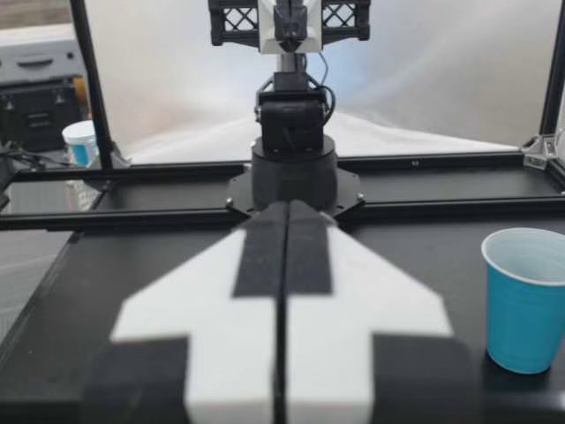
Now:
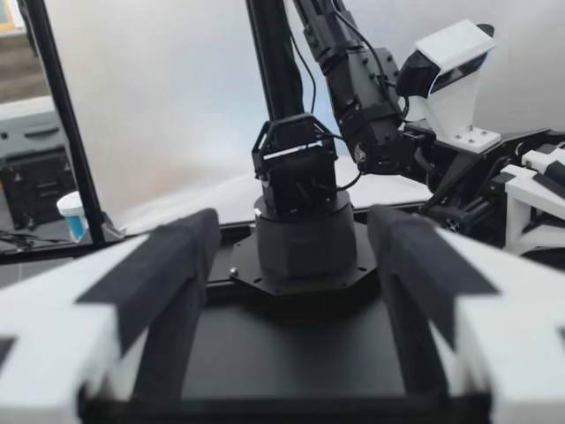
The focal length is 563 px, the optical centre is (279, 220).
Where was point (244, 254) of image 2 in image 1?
[240, 188]
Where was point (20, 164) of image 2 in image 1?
[14, 93]
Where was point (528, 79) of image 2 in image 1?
[502, 54]
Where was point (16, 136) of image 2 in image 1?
[9, 65]
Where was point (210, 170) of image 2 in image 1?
[211, 111]
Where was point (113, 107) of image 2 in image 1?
[128, 46]
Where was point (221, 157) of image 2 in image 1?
[222, 101]
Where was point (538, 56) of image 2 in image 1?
[512, 34]
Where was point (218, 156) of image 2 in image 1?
[219, 100]
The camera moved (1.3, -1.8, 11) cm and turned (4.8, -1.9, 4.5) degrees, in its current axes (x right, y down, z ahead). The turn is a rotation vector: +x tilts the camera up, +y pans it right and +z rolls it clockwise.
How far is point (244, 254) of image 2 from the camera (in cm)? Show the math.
Same point in image 1: (240, 188)
Lens distortion: small
Corrected for the turn = (240, 188) rotated by (-4.8, 1.9, -4.5) degrees = (258, 238)
Disparity in y = 238 - 254 = -16 px
Pixels from centre = 238 - 220 = 18 px
Depth = (focal length * move down - pixels from centre * move ahead) / disparity = (563 * (-1.8) - 18 * 11) / (-16) = (-1013.4 - 198) / (-16) = -1211.4 / (-16) = 75.7 cm
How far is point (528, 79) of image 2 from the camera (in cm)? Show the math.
Same point in image 1: (502, 54)
Lens distortion: small
Corrected for the turn = (502, 54) rotated by (-4.8, 1.9, -4.5) degrees = (507, 85)
Disparity in x = 507 - 528 = -21 px
Pixels from centre = 507 - 279 = 228 px
Depth = (focal length * move right - pixels from centre * move ahead) / disparity = (563 * 1.3 - 228 * 11) / (-21) = (731.9 - 2508) / (-21) = -1776.1 / (-21) = 84.6 cm
